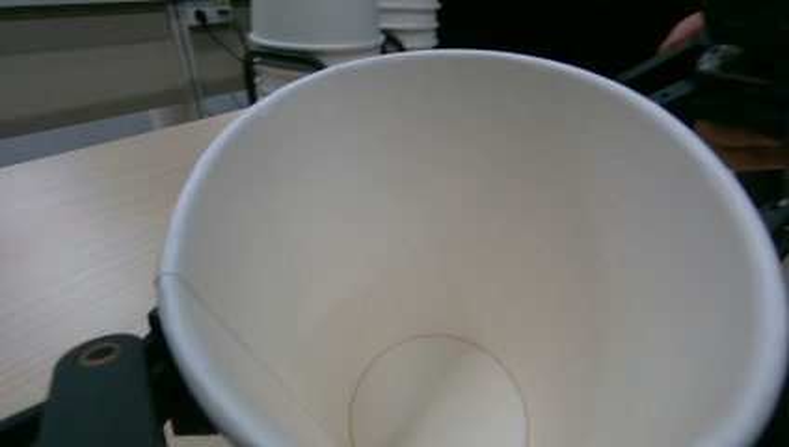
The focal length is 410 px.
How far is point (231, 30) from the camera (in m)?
1.578
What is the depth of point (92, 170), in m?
0.393
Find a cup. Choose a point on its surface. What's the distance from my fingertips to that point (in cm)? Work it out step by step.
Where the fingertips would meet: pixel (429, 250), depth ≈ 11.4 cm
Cup: pixel (466, 259), depth ≈ 14.2 cm
Forward = object depth − fingertip depth = 14.2 − 11.4 = 2.8 cm
Right of the fingertips ≈ 1.6 cm
Down from the fingertips ≈ 0.5 cm
Straight-line distance = √(forward² + right² + down²) = √(2.8² + 1.6² + 0.5²) = 3.3 cm
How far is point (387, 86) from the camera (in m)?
0.102
